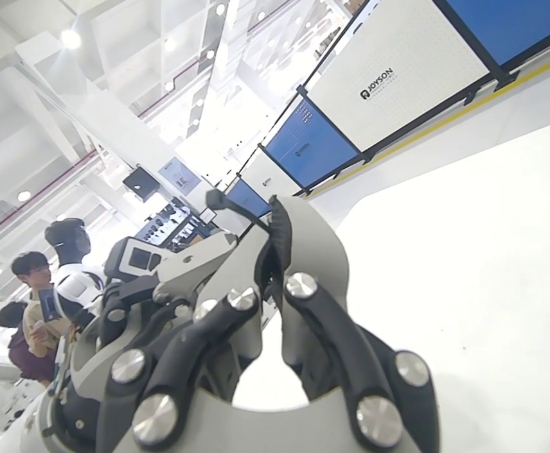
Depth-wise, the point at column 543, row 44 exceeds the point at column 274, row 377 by 4.2 feet.
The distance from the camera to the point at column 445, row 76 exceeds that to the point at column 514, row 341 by 6.2 feet.
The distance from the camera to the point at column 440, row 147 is 6.6 feet.
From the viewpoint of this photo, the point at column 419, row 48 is 6.8 feet away.
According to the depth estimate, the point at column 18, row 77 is 15.2 feet from the camera.
